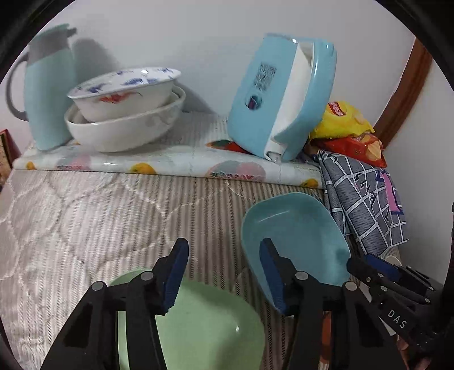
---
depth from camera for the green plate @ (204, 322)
About 0.126 meters.
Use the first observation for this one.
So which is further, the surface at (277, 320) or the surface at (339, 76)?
The surface at (339, 76).
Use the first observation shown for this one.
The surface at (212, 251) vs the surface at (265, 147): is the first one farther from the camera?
No.
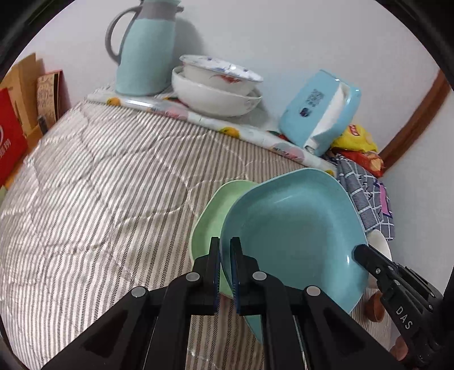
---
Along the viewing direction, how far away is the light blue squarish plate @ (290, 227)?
About 0.148 meters.
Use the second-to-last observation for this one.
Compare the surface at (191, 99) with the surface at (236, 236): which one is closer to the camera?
The surface at (236, 236).
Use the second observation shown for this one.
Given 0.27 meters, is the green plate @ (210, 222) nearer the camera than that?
Yes.
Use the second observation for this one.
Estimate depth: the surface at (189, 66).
About 0.241 meters.
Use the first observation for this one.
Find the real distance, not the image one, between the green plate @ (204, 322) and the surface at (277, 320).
About 0.081 meters.
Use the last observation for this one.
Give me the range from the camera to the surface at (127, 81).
About 0.267 meters.
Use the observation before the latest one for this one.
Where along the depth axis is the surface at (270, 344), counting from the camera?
About 0.130 meters.
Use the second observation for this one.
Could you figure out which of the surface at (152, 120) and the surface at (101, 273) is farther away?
The surface at (152, 120).
